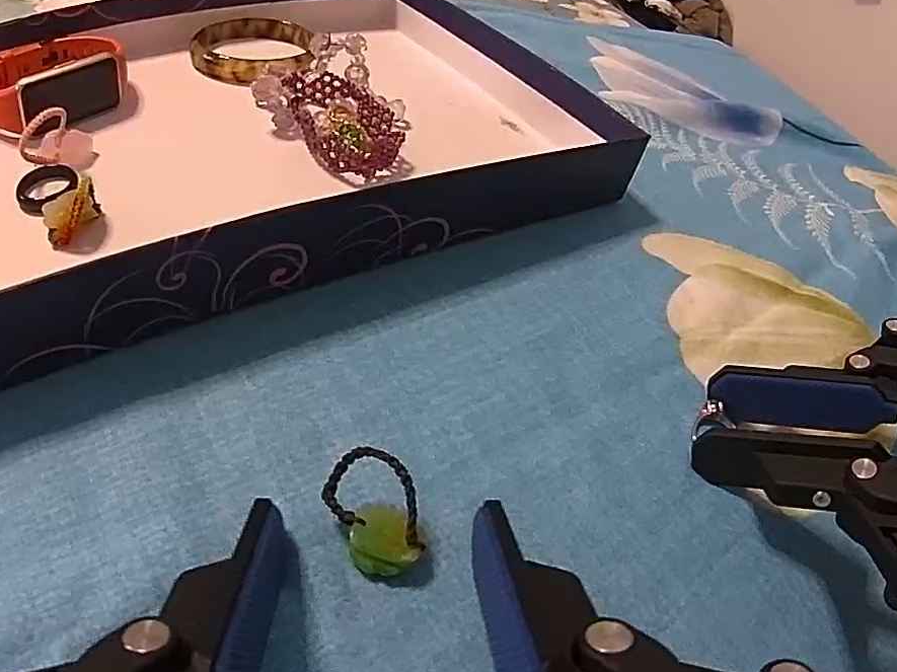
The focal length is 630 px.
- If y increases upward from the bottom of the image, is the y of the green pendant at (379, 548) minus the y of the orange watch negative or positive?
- negative
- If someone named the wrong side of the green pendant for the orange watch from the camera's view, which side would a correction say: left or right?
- left
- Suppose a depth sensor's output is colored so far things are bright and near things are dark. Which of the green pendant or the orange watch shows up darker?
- the green pendant
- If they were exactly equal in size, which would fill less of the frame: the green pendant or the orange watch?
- the orange watch
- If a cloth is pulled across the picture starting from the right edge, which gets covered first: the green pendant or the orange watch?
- the green pendant
